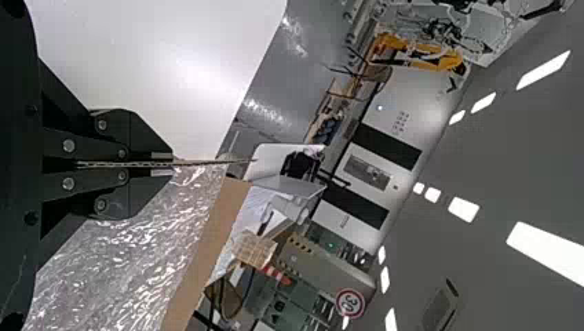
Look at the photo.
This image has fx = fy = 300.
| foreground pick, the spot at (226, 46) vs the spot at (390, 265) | the spot at (226, 46) |
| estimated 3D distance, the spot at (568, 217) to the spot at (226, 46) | 3.36 m |
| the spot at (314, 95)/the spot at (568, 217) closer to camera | the spot at (568, 217) |
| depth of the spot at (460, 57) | 5.43 m |
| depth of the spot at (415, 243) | 6.60 m |
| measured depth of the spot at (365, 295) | 7.88 m |
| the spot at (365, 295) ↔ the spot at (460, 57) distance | 6.10 m |
